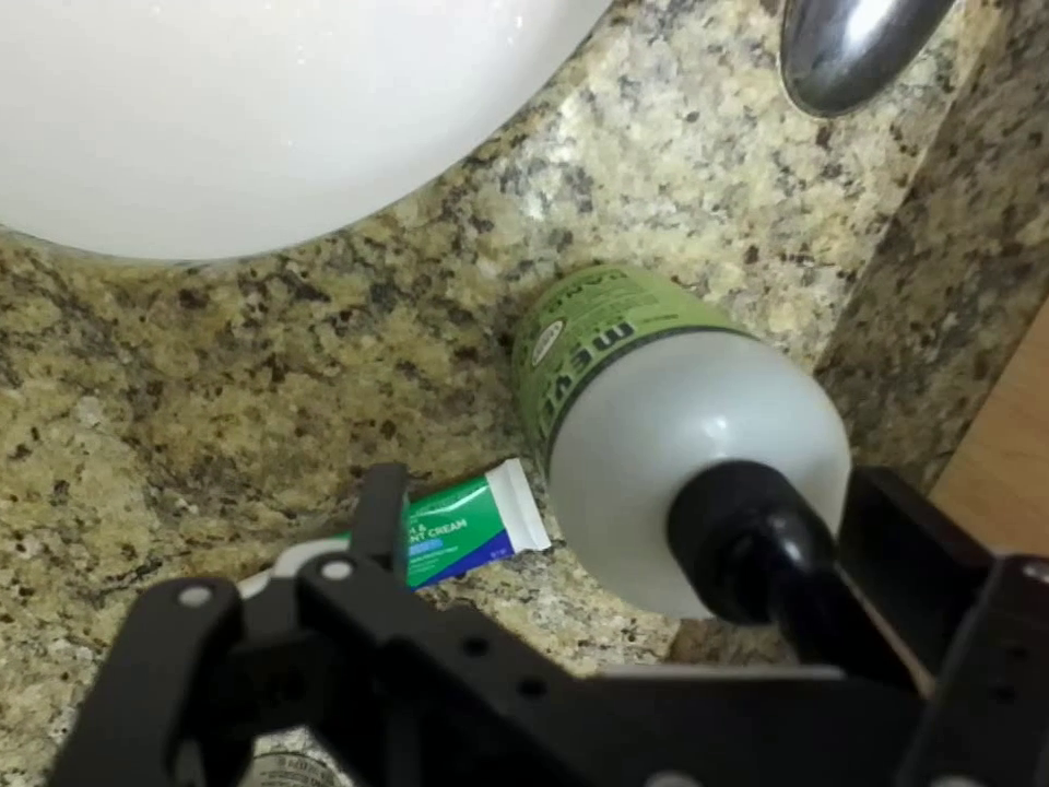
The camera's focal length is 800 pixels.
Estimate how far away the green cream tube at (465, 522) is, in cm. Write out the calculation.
Actual span ≈ 3.2 cm
Edges: (454, 487), (479, 565)
Span in pixels = √((479 - 454)² + (565 - 487)²) = 82 px
Distance = focal length × actual span / span in pixels = 800 × 3.2 / 82 = 31.2 cm
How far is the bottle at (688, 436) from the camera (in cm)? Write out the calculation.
Actual span ≈ 6.3 cm
Edges: (594, 575), (755, 339)
Span in pixels = √((755 - 594)² + (575 - 339)²) = 286 px
Distance = focal length × actual span / span in pixels = 800 × 6.3 / 286 = 17.6 cm
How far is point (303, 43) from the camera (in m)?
0.254
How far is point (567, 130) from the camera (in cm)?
26.0
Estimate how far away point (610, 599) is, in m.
0.320
